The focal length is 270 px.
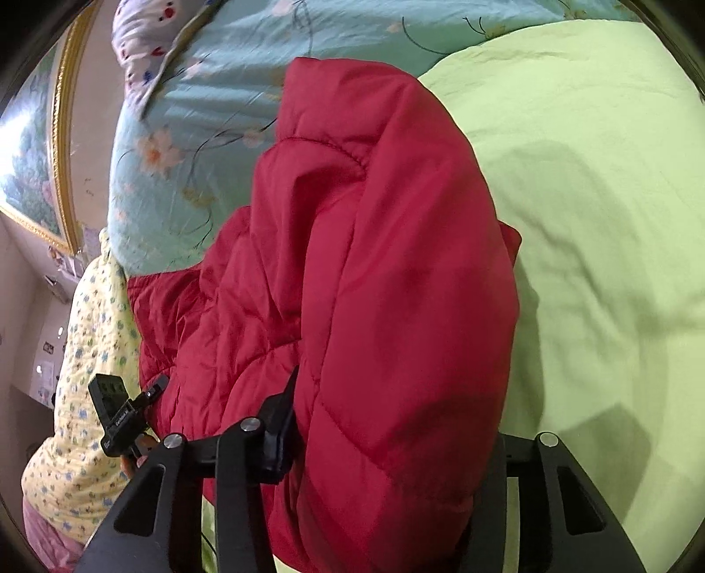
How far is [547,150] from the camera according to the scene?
0.420 ft

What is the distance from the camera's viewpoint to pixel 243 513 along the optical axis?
0.140ft

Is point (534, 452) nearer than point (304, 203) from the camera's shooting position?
Yes

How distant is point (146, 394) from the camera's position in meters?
0.268

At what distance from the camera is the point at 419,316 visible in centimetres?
6.7

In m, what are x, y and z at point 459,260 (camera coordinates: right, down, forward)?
(0.027, -0.011, 0.069)

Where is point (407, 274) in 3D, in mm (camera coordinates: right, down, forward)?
(13, -7, 69)

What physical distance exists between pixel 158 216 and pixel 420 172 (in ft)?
1.808

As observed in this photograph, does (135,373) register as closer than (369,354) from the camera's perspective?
No

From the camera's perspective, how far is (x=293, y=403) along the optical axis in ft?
0.302

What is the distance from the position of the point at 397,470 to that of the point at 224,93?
1.324ft

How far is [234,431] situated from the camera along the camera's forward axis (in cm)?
7.2

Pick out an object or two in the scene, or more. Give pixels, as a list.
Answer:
- green sheet (608, 221)
- yellow floral blanket (84, 353)

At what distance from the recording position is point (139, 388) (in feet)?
1.821

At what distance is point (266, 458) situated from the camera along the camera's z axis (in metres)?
0.069

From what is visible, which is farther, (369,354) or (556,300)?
(556,300)

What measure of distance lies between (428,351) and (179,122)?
43.1 centimetres

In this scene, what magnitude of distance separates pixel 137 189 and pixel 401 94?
0.528 m
